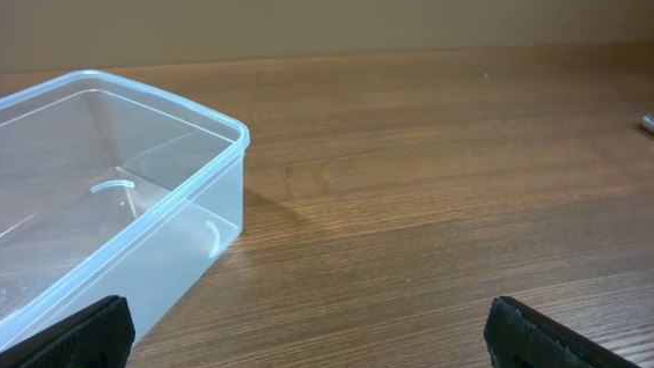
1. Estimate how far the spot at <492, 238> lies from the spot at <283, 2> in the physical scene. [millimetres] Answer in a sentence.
The estimated distance from the spot at <492, 238> to the spot at <283, 2> is 438mm.
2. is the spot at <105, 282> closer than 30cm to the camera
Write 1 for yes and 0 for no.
1
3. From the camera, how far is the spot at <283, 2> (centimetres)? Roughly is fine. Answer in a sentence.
Along the camera's viewing axis, the spot at <283, 2> is 55cm out.
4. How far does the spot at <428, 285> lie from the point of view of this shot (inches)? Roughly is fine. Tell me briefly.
Measured from the camera, the spot at <428, 285> is 11in away.
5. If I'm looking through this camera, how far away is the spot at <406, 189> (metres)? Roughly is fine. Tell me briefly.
The camera is separated from the spot at <406, 189> by 0.38m.
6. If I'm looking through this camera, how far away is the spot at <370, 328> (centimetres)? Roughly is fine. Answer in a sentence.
The distance between the lens and the spot at <370, 328> is 26cm.
